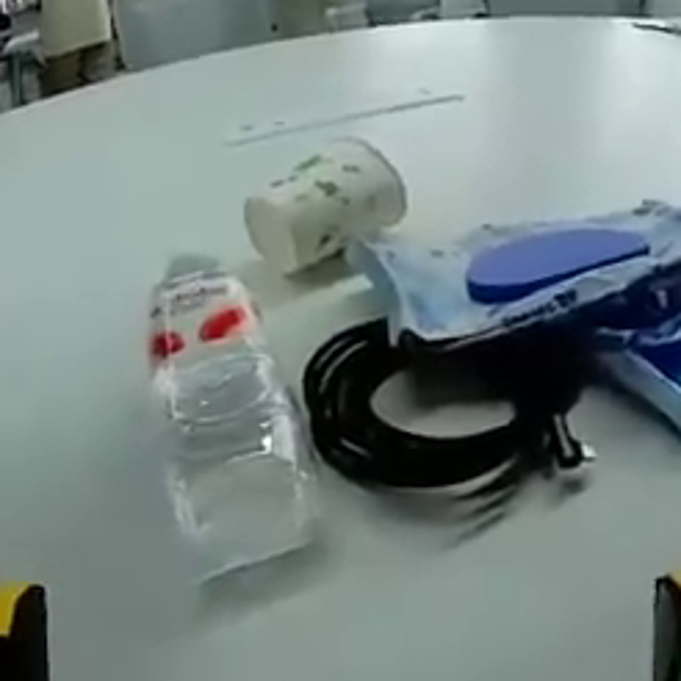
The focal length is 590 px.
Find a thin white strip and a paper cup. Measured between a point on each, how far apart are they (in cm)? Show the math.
Thin white strip: at (339, 117), depth ≈ 61.4 cm
Paper cup: at (325, 200), depth ≈ 33.2 cm
Gap across the image ≈ 16.0 cm
Depth gap = 61.4 − 33.2 = 28.2 cm
Distance = √(gap across the image² + depth gap²) = √(16.0² + 28.2²) = 32.4 cm
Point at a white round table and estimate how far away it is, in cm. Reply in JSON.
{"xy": [1, 283], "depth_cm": 38.5}
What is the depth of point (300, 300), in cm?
33.9
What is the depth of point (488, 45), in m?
0.943
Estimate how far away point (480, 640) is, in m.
0.173
